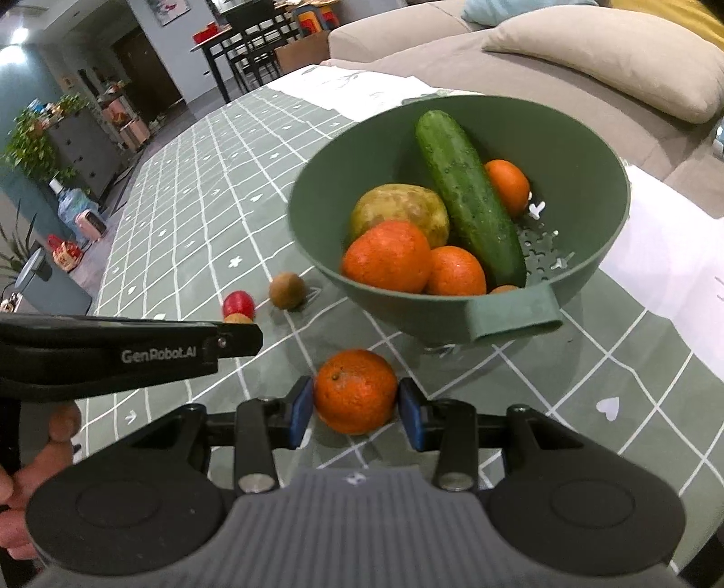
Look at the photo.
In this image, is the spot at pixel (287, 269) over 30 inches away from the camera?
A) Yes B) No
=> B)
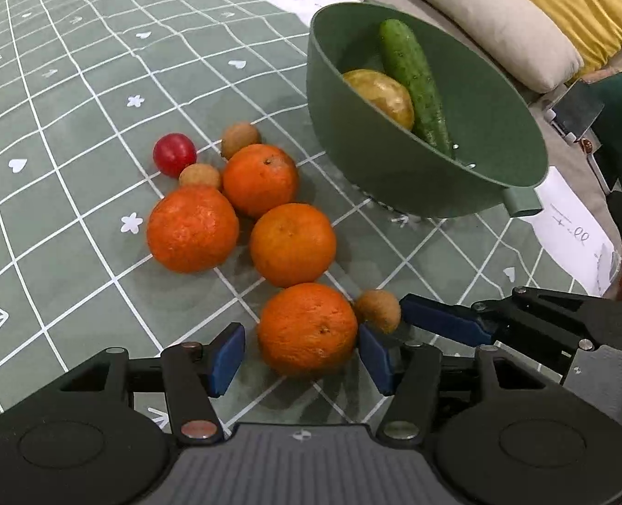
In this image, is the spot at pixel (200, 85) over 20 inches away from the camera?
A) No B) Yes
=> A)
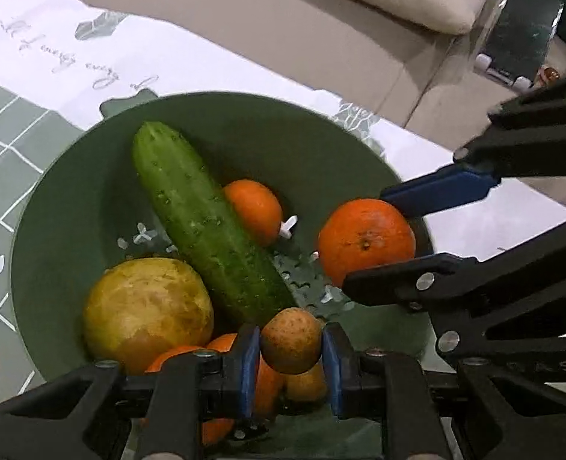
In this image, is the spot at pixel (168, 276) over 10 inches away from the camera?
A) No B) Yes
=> A)
